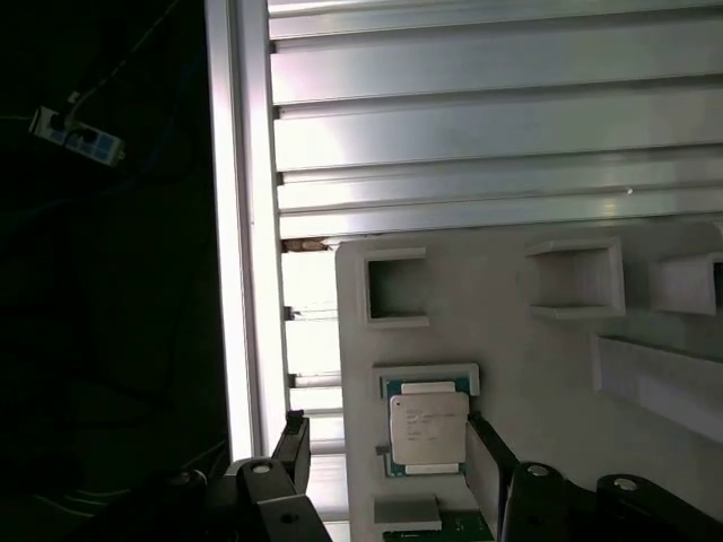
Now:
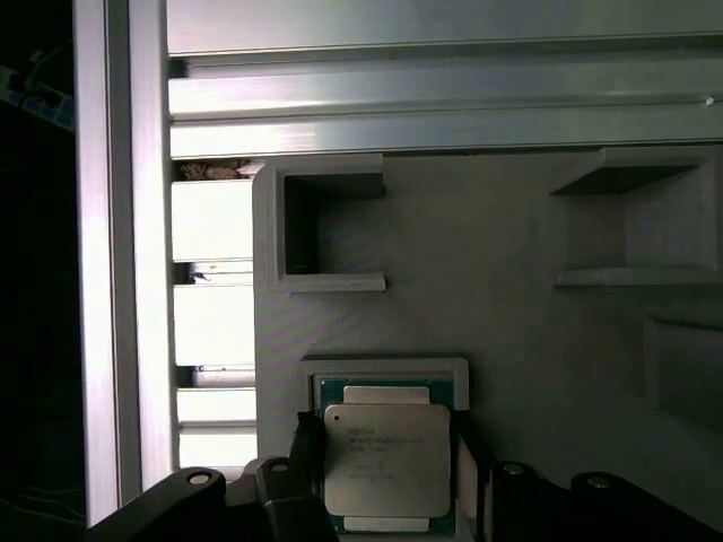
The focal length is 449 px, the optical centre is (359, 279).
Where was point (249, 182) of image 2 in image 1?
[332, 253]
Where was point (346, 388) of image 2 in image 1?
[403, 385]
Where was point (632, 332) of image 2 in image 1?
[582, 342]
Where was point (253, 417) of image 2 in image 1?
[340, 406]
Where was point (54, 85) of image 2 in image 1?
[90, 122]
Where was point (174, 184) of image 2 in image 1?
[283, 255]
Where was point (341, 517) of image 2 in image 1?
[404, 465]
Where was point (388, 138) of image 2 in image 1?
[422, 221]
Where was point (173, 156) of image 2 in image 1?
[281, 236]
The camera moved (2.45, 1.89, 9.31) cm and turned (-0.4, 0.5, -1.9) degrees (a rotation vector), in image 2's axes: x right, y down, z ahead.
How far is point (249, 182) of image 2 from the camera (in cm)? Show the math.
Same point in image 1: (332, 253)
Lens distortion: small
Without the rotation = (332, 253) rotated by (0.4, -0.5, 1.9) degrees = (329, 249)
Disparity in x = 329 − 249 = 80 px
Pixels from centre = 329 − 359 = -30 px
Depth = (focal length × move right − pixels from centre × move ahead) / disparity = (449 × 2.45 − (-30) × 9.31) / 80 = (1100.05 − (-279.3)) / 80 = 1379.35 / 80 = 17.2 cm
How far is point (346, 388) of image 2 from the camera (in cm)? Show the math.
Same point in image 1: (403, 385)
Lens distortion: small
Without the rotation = (403, 385) rotated by (0.4, -0.5, 1.9) degrees = (396, 383)
Disparity in x = 396 − 346 = 50 px
Pixels from centre = 396 − 359 = 37 px
Depth = (focal length × move right − pixels from centre × move ahead) / disparity = (449 × 2.45 − 37 × 9.31) / 50 = (1100.05 − 344.47) / 50 = 755.58 / 50 = 15.1 cm
